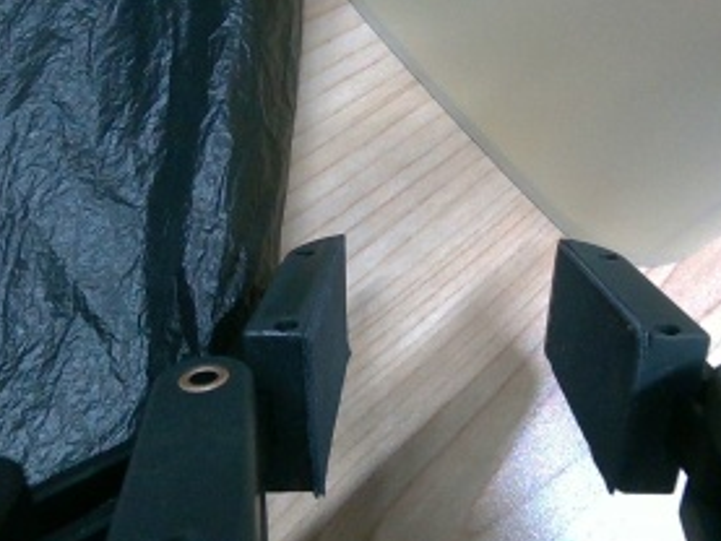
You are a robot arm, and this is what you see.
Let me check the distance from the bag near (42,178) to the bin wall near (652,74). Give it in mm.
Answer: 113mm
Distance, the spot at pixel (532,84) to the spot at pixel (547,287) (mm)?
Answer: 42mm
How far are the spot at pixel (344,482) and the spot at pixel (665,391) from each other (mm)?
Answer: 56mm
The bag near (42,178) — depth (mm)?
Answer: 114mm
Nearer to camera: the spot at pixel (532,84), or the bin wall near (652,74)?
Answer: the bin wall near (652,74)
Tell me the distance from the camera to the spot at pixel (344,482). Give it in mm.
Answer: 100mm
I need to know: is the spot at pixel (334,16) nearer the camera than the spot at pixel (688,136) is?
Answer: no
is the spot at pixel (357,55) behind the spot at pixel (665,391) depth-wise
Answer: yes
